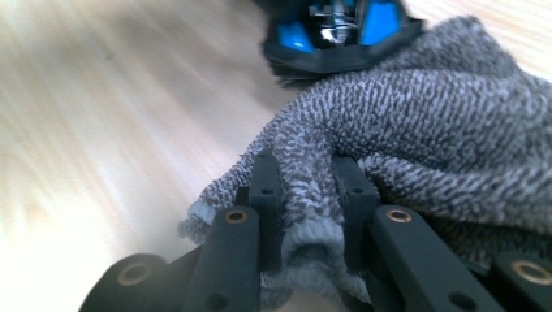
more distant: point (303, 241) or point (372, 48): Point (372, 48)
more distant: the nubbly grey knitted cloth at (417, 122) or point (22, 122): Point (22, 122)
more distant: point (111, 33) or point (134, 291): Point (111, 33)
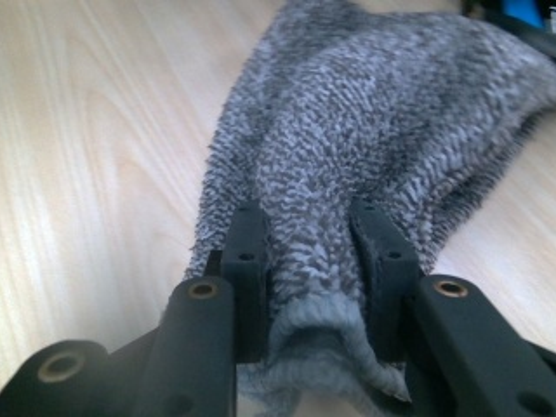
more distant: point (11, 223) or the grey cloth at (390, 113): Point (11, 223)
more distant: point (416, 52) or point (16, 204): Point (16, 204)
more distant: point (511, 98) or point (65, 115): Point (65, 115)
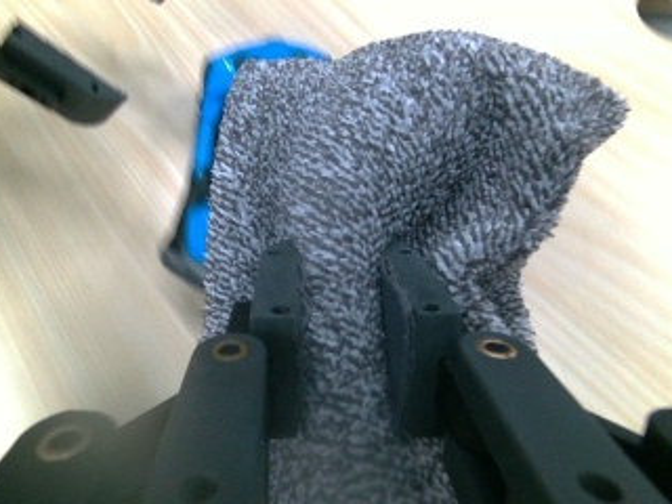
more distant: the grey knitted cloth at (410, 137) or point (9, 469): The grey knitted cloth at (410, 137)
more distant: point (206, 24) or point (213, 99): Point (206, 24)
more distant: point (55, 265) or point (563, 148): Point (55, 265)
